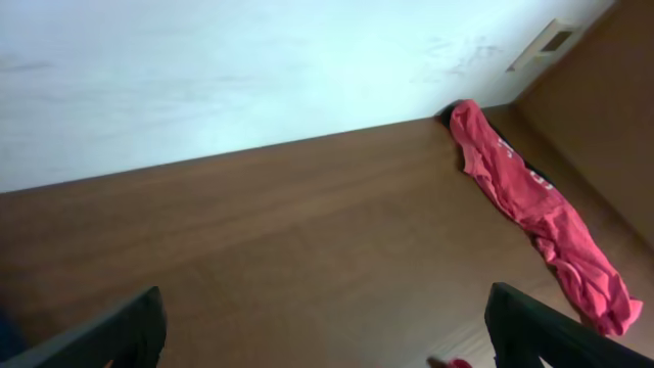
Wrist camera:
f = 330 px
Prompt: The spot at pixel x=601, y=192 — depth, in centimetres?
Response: 87.2 centimeters

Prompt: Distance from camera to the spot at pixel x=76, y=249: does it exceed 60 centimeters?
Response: No

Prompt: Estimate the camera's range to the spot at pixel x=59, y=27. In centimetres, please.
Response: 27.1 centimeters

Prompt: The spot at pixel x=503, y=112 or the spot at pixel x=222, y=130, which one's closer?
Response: The spot at pixel x=222, y=130

